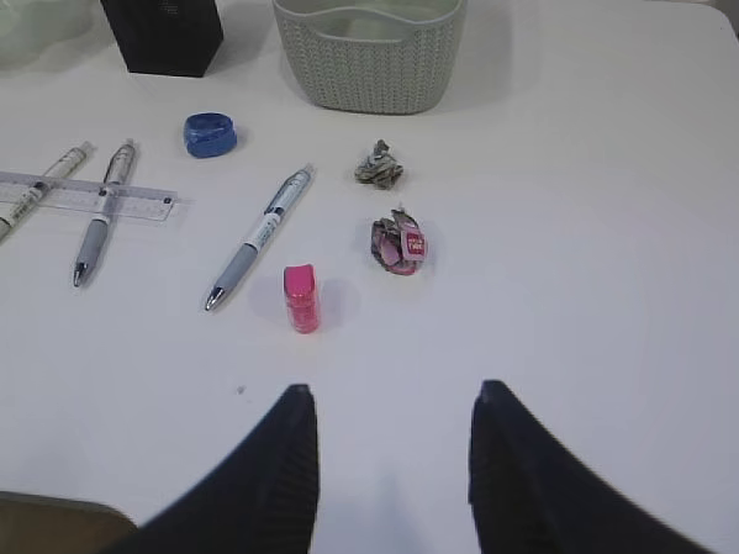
The horizontal and vertical correction to target the basket at (374, 56) is 0.005 m left and 0.031 m up.
The distance from the camera to the ruler at (132, 202) is 0.454 m.
The fingertips would come level with the pen at (291, 190) after a forward move of 0.348 m.
The basket at (374, 56) sits 0.473 m from the camera.
To center on the ruler at (132, 202), the arm must translate left.
The lateral shift required before the jaws line up with the pen at (291, 190) is 0.069 m left.
